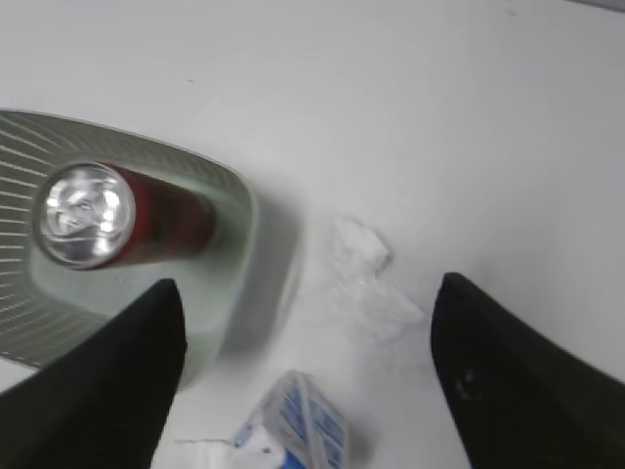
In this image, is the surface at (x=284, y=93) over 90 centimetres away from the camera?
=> no
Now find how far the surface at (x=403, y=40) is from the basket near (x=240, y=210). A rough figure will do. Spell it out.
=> eighteen centimetres
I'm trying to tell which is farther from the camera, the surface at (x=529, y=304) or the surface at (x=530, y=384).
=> the surface at (x=529, y=304)
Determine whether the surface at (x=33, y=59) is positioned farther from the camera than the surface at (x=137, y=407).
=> yes
